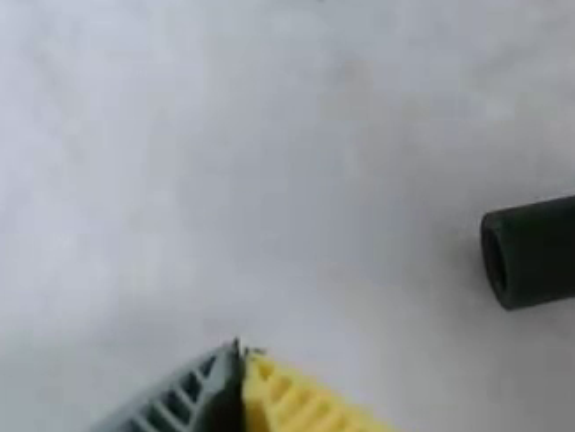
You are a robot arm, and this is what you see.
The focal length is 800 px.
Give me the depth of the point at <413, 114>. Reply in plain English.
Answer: 159mm or so.
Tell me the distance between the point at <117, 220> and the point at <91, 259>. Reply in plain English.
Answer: 9mm or so.
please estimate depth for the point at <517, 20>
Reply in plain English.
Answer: It's roughly 163mm from the lens.
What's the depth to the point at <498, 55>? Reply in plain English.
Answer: It's 161mm away.
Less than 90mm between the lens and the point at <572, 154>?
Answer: no
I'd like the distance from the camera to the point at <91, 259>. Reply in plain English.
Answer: About 155mm.
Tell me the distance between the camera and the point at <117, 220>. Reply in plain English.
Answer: 157mm or so.
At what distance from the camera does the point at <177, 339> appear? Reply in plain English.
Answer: Close to 151mm.
